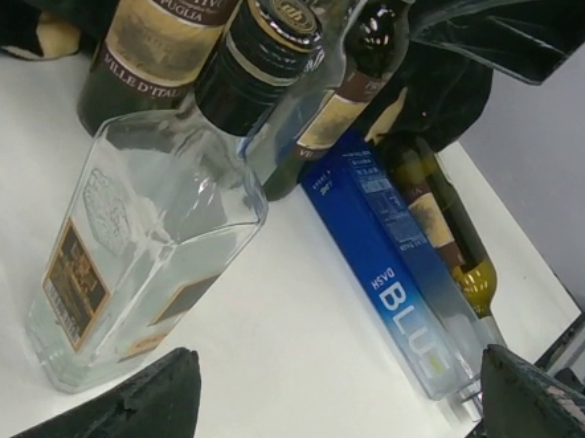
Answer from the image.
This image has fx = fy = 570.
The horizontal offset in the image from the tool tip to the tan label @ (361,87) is 17 mm right.
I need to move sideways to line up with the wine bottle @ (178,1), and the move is 103 mm left.
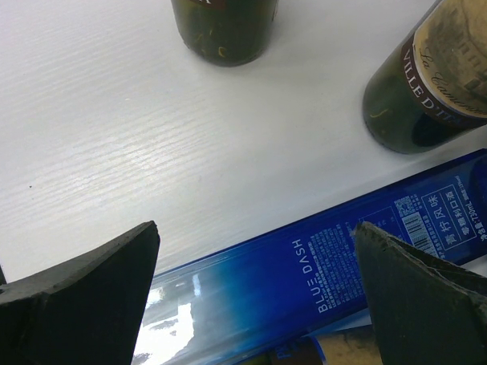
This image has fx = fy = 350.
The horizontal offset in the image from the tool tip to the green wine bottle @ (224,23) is 20 mm left.
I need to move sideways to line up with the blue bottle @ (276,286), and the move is 11 mm right.
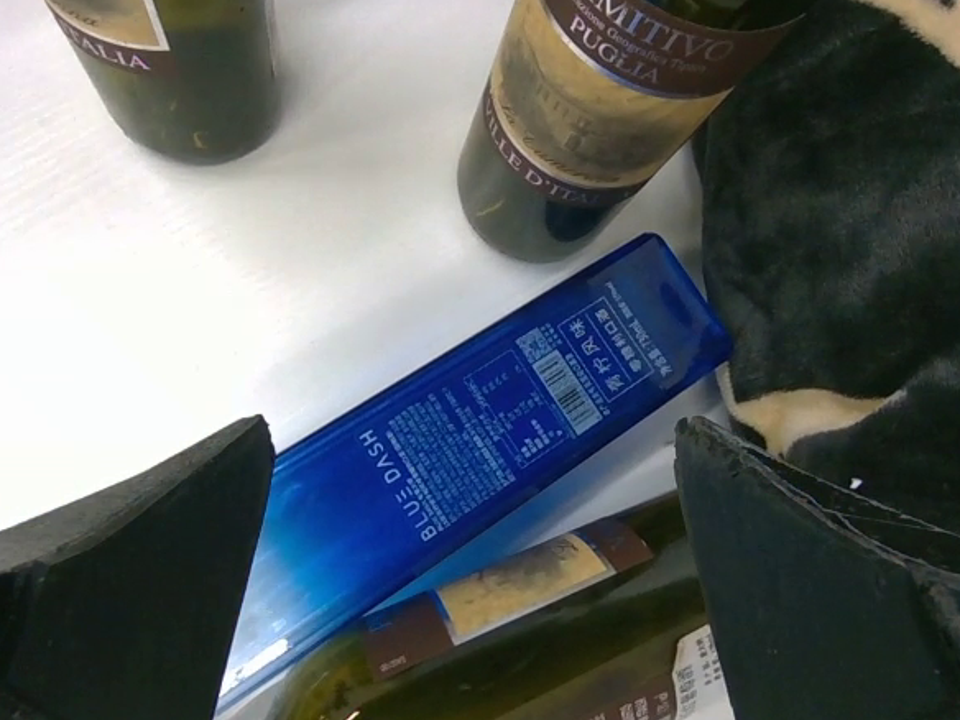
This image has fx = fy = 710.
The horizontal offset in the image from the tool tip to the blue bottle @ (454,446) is 7 mm left.
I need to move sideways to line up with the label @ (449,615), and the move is 8 mm left.
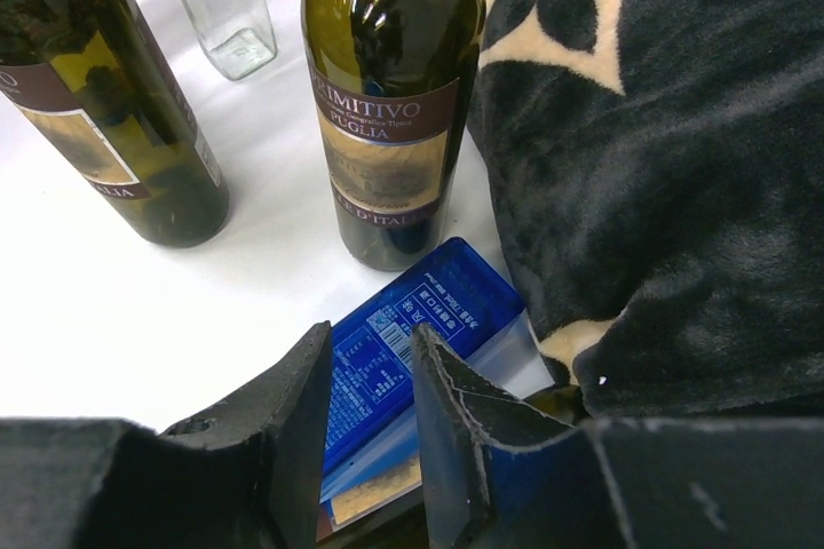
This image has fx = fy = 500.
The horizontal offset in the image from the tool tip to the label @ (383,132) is 5 mm right.
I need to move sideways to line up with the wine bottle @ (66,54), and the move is 129 mm left.
